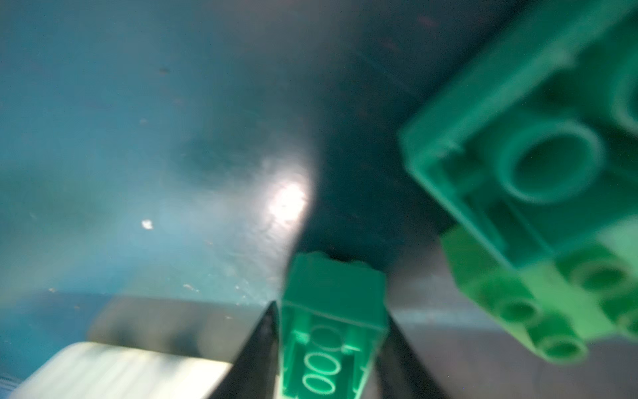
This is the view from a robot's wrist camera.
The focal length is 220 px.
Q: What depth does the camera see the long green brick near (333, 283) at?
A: Roughly 0.07 m from the viewpoint.
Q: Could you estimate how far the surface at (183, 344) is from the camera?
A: Close to 0.15 m.
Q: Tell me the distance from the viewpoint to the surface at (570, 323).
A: 0.05 m or so.
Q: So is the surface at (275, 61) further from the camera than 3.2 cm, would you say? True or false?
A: true
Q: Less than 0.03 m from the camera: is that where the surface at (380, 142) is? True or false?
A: false
